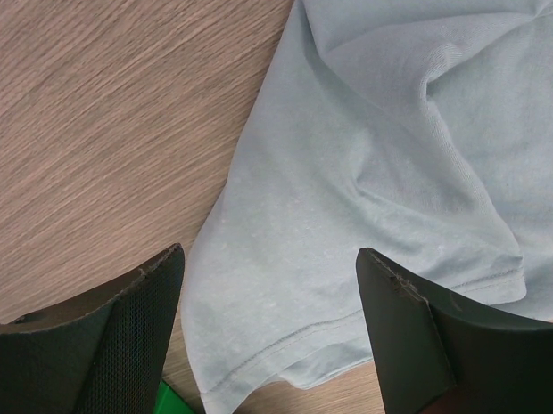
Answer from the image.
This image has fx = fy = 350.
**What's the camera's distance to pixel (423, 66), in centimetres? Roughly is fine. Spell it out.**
Fourteen centimetres

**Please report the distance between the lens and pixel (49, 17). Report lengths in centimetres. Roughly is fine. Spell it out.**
Twenty centimetres

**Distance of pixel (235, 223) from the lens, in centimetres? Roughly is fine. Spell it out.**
Twenty-two centimetres

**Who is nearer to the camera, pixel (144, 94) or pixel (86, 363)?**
Pixel (86, 363)

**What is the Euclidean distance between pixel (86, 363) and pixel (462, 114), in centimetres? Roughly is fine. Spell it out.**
Twenty-two centimetres

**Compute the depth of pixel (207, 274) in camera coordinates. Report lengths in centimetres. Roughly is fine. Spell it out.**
Twenty-three centimetres

